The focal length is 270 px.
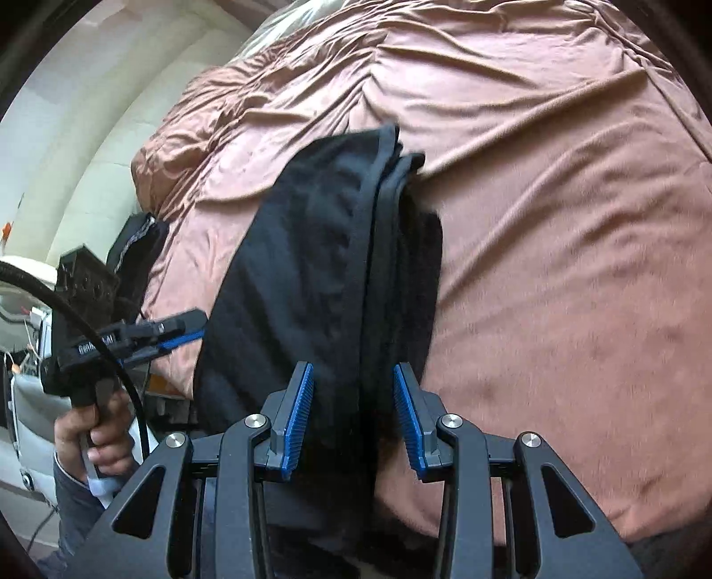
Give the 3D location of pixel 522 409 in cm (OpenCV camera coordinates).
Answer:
(8.6, 5.4, 11.8)

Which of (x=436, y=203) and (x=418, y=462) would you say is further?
(x=436, y=203)

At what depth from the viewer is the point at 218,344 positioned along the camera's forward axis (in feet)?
0.510

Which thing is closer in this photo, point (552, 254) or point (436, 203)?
point (552, 254)

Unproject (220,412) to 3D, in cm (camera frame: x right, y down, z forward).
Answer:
(-8.0, 6.4, 14.4)

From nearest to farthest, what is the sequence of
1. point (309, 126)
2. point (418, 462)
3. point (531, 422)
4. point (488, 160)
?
point (418, 462) → point (531, 422) → point (488, 160) → point (309, 126)

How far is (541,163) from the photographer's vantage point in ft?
0.445

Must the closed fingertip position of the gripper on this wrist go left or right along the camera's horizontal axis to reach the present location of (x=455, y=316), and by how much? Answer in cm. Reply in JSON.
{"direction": "right", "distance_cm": 5.8}

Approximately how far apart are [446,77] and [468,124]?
9.0 centimetres

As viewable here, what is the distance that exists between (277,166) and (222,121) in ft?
1.472

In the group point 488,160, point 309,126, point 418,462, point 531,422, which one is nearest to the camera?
point 418,462

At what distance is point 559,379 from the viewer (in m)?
0.108

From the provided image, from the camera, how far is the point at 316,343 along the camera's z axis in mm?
129

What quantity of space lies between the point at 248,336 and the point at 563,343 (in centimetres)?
16.8

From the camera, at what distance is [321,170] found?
0.544ft

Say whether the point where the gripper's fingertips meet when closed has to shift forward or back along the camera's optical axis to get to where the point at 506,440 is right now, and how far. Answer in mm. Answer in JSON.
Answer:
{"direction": "back", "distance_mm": 60}

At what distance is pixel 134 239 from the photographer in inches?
17.68

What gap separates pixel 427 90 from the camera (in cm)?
21.0

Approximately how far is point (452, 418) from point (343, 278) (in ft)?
0.257

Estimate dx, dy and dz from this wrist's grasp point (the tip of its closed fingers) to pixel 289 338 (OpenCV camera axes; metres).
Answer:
(-0.033, -0.019, 0.007)

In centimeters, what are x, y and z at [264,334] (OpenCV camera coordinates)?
(-4.8, 1.6, 14.4)

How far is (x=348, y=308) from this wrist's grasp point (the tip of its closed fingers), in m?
0.036

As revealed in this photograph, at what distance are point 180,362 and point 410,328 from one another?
0.260 metres

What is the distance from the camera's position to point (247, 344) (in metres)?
0.147

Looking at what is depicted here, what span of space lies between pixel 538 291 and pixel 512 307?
1.8cm

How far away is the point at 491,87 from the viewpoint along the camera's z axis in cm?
17.0

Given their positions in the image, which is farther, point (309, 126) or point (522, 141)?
point (309, 126)
